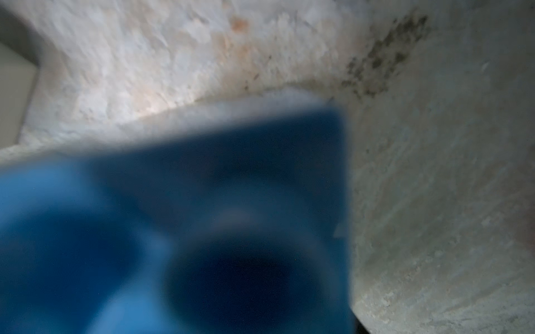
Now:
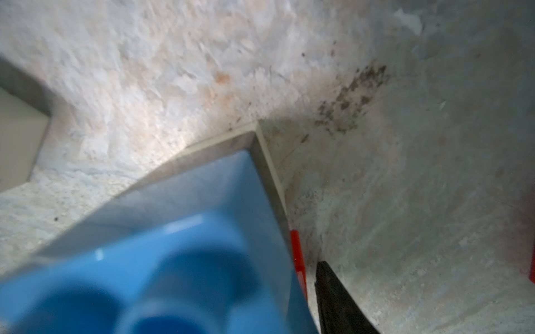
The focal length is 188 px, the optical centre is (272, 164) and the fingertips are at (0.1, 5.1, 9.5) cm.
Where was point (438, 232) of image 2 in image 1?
[461, 211]
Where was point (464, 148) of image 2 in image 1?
[501, 118]
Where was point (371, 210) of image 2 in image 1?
[394, 185]
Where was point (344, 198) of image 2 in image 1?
[367, 171]
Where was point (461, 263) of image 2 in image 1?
[481, 244]
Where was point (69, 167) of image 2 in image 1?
[62, 129]
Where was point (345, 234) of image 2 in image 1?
[364, 211]
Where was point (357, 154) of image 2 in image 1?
[385, 121]
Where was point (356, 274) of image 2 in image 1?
[372, 253]
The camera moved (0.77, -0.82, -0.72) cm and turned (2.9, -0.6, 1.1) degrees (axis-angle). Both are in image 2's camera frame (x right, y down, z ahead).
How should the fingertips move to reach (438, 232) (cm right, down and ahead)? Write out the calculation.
In image 1: (461, 211)
Lens distortion: small
Without the rotation = (461, 211) rotated by (-2.9, 0.6, -1.1) degrees = (469, 218)
Parallax in x = 469 - 438 = 31 px
Pixels from centre = 469 - 272 = 197 px
Depth = (focal length * move right - pixels from centre * move ahead) / parallax = (188 * 0.77 - 197 * (-0.72)) / 31 = (144.76 - (-141.84)) / 31 = 286.6 / 31 = 9.2 cm
Right of the camera ≈ 8.1 cm
Down from the camera ≈ 3.1 cm
From the fingertips = (right, down, depth) - fingertips = (8.1, 3.1, 9.2) - (0.1, 5.1, 9.5) = (8.0, -2.0, -0.3) cm
Between the fingers? no
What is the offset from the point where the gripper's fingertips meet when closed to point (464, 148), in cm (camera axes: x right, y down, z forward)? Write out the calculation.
In image 1: (501, 118)
Lens distortion: small
Without the rotation = (501, 118) rotated by (-2.9, 0.6, -1.1) degrees = (502, 123)
Parallax in x = 502 - 464 = 38 px
Pixels from centre = 502 - 272 = 230 px
Depth = (focal length * move right - pixels from centre * move ahead) / parallax = (188 * 0.77 - 230 * (-0.72)) / 38 = (144.76 - (-165.6)) / 38 = 310.36 / 38 = 8.2 cm
Right of the camera = (x - centre x) * depth / focal length = (464 - 272) * 8.2 / 188 = 8.4 cm
Down from the camera = (y - centre y) * depth / focal length = (148 - 164) * 8.2 / 188 = -0.7 cm
From the fingertips = (right, down, depth) - fingertips = (8.4, -0.7, 8.2) - (0.1, 5.1, 9.5) = (8.3, -5.8, -1.3) cm
Between the fingers? no
